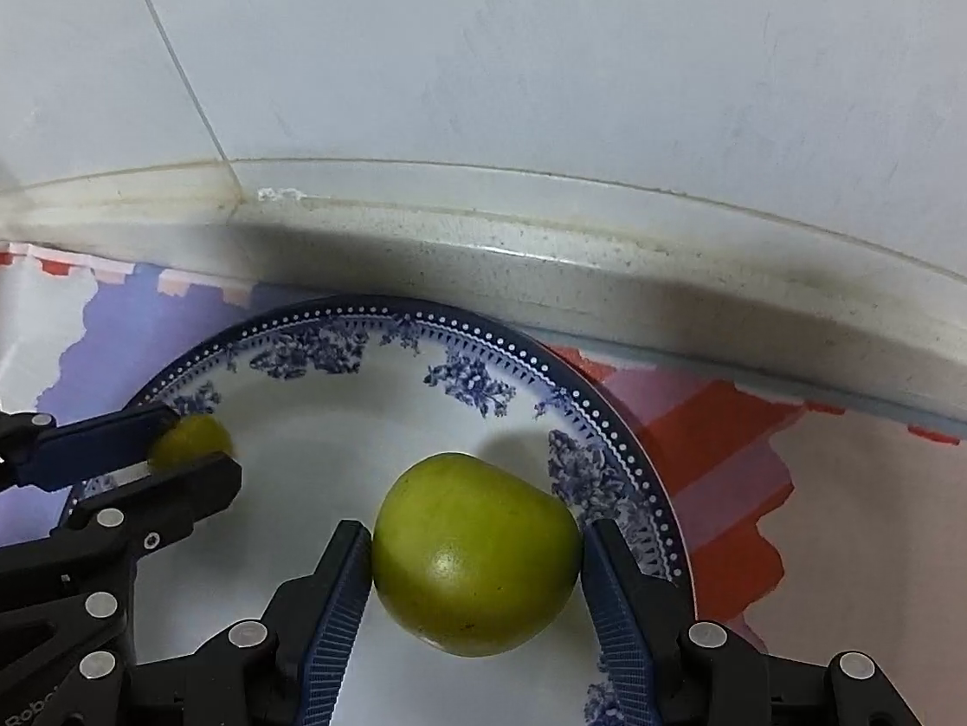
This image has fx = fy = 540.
1. Give me the depth of the yellow-green fruit at [475, 556]. No need to be exact. Tell me briefly.
Around 4 inches.
2. teleop here, will the yellow-green fruit at [475, 556] fit between the pads at 1.1 inches open?
no
